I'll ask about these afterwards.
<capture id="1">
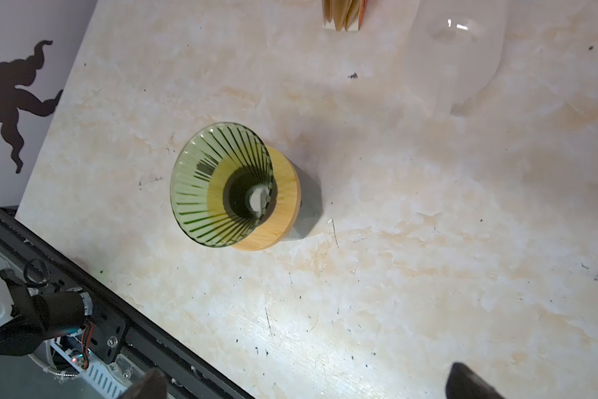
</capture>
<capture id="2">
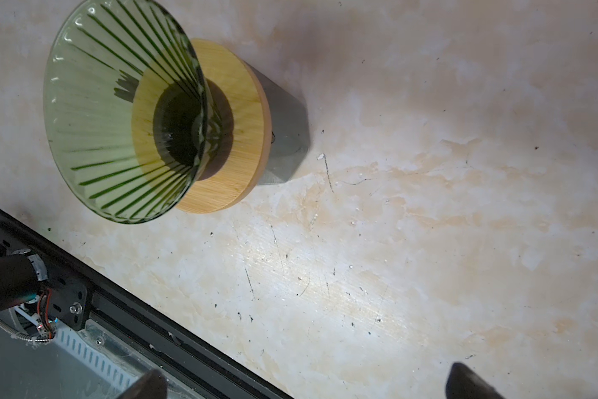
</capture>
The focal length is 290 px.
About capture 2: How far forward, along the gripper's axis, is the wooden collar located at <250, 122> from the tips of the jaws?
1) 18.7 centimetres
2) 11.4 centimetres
2) 11.4 centimetres

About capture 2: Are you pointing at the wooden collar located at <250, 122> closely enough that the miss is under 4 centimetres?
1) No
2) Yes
1) No

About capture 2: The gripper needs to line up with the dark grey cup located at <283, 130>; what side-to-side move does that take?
Left: 1.7 centimetres.

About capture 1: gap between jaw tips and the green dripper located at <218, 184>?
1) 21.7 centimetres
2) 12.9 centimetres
1) 21.7 centimetres

